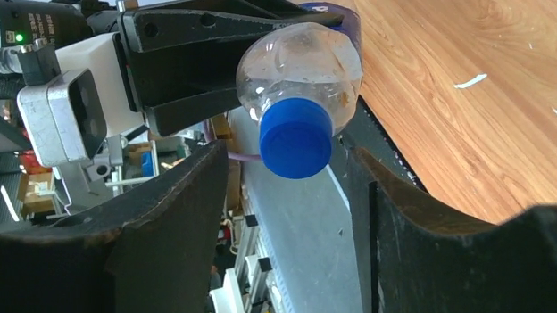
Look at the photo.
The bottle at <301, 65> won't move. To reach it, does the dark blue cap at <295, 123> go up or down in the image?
Up
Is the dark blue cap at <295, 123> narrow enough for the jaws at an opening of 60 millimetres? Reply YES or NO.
YES
